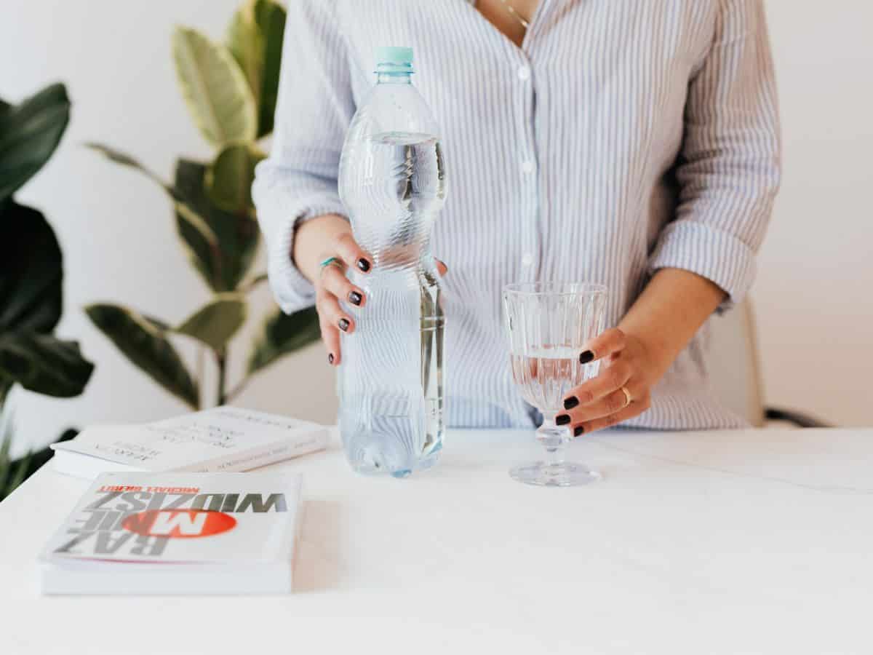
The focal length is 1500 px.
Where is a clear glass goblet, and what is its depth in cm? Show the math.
Location: (551, 364)
Endpoints: (551, 282), (551, 485)
Size in the image = 485 - 282 = 203 px
Actual size ≈ 15.0 cm
Depth = focal length · actual size / size in the image = 1500 · 15.0 / 203 = 110.8 cm
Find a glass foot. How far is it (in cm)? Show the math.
Location: (554, 474)
Endpoints: (509, 472), (602, 476)
Size in the image = √((602 - 509)² + (476 - 472)²) = 93 px
Actual size ≈ 7.1 cm
Depth = focal length · actual size / size in the image = 1500 · 7.1 / 93 = 114.5 cm
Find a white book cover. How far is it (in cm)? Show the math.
Location: (190, 442)
Endpoints: (57, 453), (327, 432)
Size in the image = √((327 - 57)² + (453 - 432)²) = 271 px
Actual size ≈ 21.2 cm
Depth = focal length · actual size / size in the image = 1500 · 21.2 / 271 = 117.3 cm
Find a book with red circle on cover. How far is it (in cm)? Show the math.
Location: (178, 533)
Endpoints: (44, 549), (298, 523)
Size in the image = √((298 - 44)² + (549 - 523)²) = 255 px
Actual size ≈ 16.2 cm
Depth = focal length · actual size / size in the image = 1500 · 16.2 / 255 = 95.3 cm
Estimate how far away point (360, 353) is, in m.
1.14
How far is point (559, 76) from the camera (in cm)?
128.7
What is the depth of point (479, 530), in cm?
102.1
